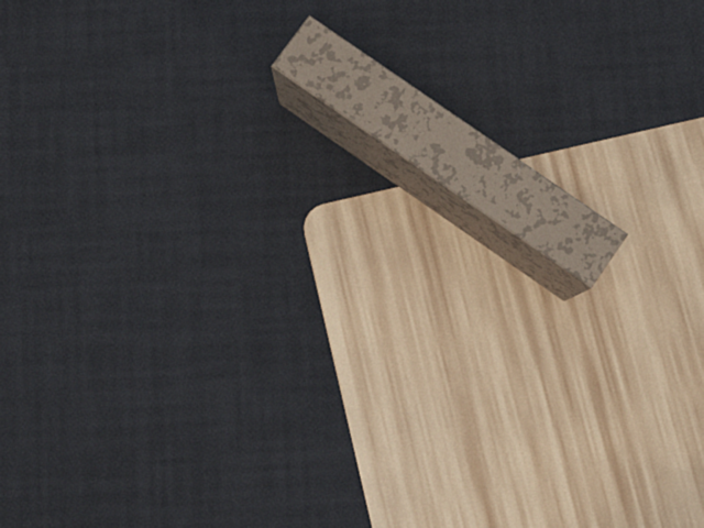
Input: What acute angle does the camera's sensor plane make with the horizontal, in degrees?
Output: 8
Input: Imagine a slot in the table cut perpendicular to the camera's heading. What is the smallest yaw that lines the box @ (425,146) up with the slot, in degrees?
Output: 35
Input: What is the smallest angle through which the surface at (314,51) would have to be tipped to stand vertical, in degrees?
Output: 90
